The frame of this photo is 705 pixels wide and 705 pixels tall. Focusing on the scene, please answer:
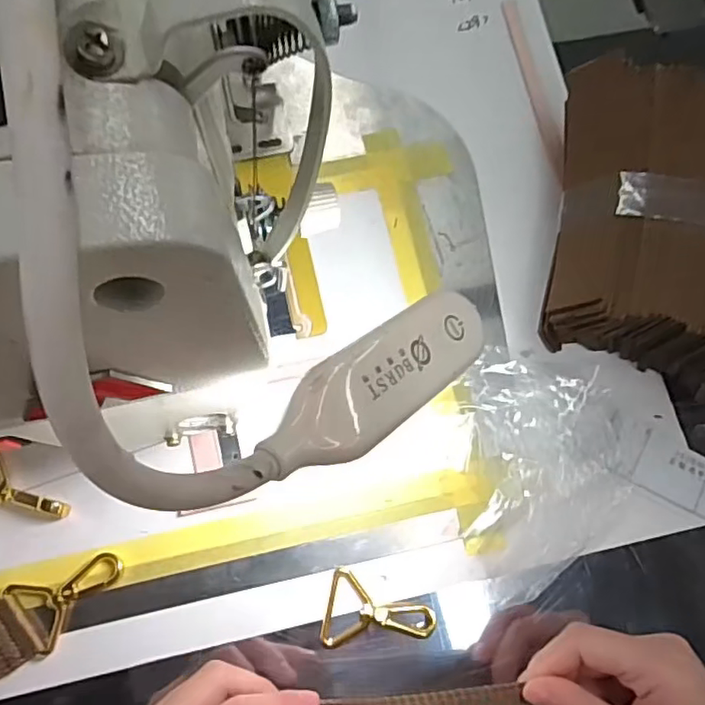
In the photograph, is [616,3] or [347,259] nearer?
[347,259]

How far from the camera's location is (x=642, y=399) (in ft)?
1.241

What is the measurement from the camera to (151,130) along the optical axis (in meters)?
0.135

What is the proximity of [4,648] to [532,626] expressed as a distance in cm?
29.8

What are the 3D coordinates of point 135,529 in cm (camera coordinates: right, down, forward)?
(-12.4, 10.3, 34.0)

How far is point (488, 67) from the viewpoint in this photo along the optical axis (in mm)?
444

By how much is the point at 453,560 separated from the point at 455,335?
182 mm

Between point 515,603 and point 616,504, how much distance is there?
0.084 metres

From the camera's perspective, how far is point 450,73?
0.447m

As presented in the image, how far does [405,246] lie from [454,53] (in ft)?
0.498

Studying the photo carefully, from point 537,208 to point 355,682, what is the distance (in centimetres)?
32.4

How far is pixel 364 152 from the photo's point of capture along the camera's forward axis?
418 millimetres

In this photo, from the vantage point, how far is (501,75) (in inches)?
17.39

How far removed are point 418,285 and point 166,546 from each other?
215mm

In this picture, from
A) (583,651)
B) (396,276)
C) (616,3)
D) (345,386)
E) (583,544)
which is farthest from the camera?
(616,3)

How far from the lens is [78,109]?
0.389ft

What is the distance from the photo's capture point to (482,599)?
0.366 meters

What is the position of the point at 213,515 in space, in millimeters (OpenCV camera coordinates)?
(-79, 95, 340)

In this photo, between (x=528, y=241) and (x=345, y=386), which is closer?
(x=345, y=386)

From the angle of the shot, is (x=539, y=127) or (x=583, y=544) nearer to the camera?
(x=583, y=544)

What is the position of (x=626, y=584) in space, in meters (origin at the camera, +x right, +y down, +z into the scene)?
(0.161, 0.137, 0.346)

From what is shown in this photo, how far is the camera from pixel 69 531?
13.15 inches

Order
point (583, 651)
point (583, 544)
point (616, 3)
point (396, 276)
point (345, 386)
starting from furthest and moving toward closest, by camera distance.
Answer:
point (616, 3)
point (396, 276)
point (583, 544)
point (583, 651)
point (345, 386)
